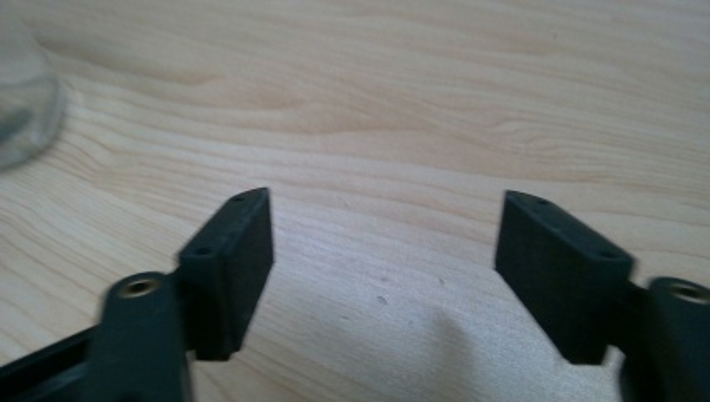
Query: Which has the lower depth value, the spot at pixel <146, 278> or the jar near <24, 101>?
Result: the spot at pixel <146, 278>
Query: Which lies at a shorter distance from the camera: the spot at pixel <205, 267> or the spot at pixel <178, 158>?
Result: the spot at pixel <205, 267>
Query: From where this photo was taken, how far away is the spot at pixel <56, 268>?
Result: 0.133 metres
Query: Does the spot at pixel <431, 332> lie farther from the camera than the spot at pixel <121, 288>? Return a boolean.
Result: true
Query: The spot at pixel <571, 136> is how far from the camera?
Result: 0.185 metres
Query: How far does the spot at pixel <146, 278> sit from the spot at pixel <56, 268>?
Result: 0.099 metres
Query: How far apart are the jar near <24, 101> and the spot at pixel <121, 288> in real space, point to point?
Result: 0.172 metres
